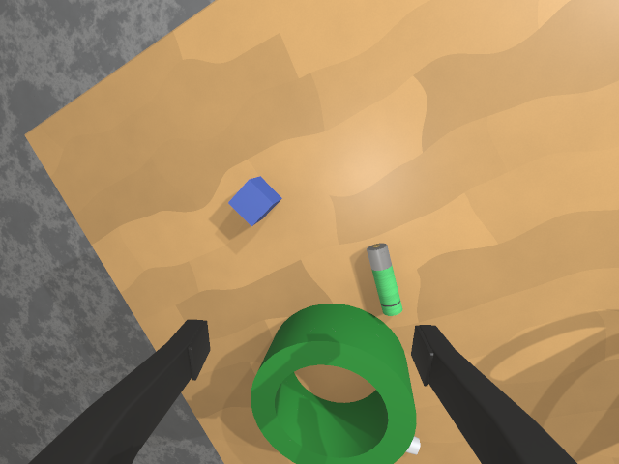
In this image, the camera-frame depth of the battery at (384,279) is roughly 206 mm.
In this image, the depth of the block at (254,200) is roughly 199 mm.
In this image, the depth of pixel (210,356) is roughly 270 mm.
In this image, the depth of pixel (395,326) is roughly 230 mm.
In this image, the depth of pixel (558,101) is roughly 174 mm.
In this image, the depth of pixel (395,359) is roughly 199 mm.
